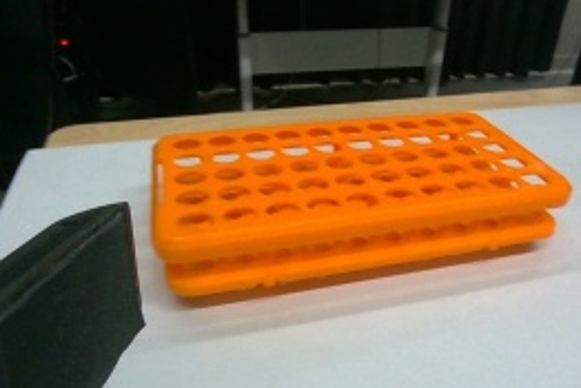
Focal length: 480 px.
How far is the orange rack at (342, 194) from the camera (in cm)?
28.1
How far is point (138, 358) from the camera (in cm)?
22.8
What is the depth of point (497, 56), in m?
2.479
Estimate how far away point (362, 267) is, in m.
0.273
